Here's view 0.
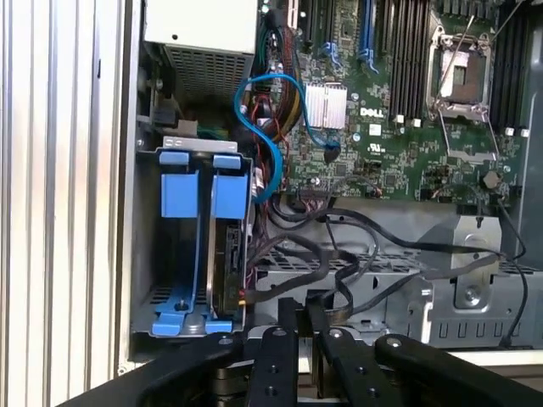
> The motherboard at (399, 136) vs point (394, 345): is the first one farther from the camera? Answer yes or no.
Yes
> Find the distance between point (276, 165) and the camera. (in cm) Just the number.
24.7
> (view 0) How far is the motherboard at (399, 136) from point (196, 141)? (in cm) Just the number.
25.5
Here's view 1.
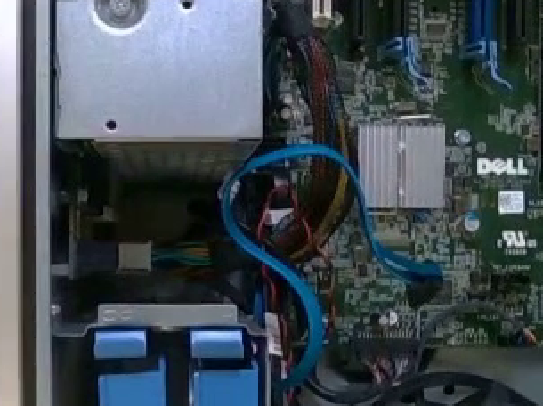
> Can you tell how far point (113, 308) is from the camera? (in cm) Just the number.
21.8
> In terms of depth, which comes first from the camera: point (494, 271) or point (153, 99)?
point (153, 99)
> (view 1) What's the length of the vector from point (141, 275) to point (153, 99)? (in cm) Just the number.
8.9
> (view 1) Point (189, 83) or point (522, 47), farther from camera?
point (522, 47)
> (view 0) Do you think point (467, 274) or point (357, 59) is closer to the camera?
point (467, 274)
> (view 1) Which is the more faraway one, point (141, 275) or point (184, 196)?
point (184, 196)
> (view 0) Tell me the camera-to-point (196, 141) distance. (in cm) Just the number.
20.1
